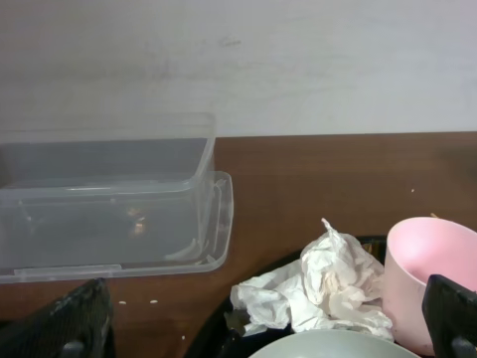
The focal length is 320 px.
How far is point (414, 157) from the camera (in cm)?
54.4
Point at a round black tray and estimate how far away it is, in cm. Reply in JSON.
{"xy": [215, 343], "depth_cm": 24.9}
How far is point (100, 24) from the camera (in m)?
0.512
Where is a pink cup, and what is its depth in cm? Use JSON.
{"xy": [433, 247], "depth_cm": 26.1}
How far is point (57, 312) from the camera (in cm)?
7.2
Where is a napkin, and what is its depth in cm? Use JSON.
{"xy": [319, 293], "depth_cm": 25.4}
